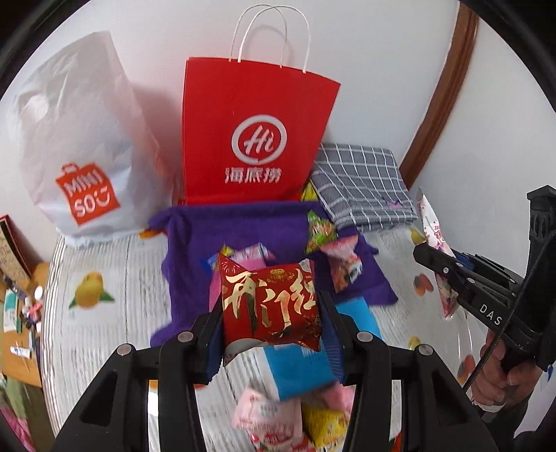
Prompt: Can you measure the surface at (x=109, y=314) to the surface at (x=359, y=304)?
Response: 0.347 m

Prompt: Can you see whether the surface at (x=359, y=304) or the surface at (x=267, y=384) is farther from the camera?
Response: the surface at (x=359, y=304)

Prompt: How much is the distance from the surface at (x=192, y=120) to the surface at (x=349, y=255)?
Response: 0.300 m

